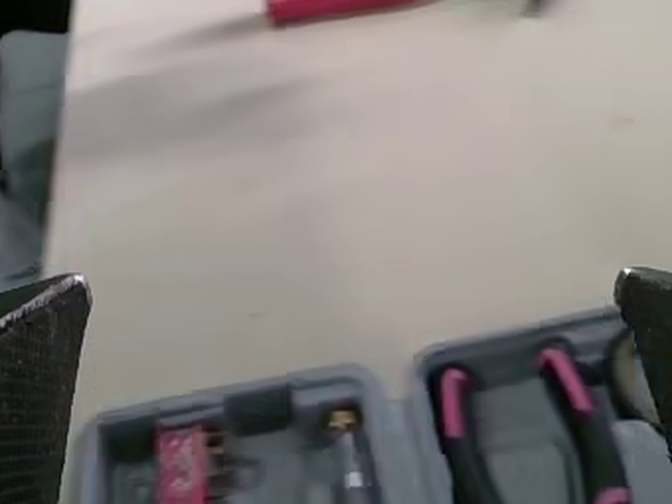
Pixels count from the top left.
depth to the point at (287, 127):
41.4 cm
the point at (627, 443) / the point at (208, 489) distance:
14.5 cm
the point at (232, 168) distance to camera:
39.9 cm
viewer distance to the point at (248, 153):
40.4 cm
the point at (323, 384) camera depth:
29.1 cm
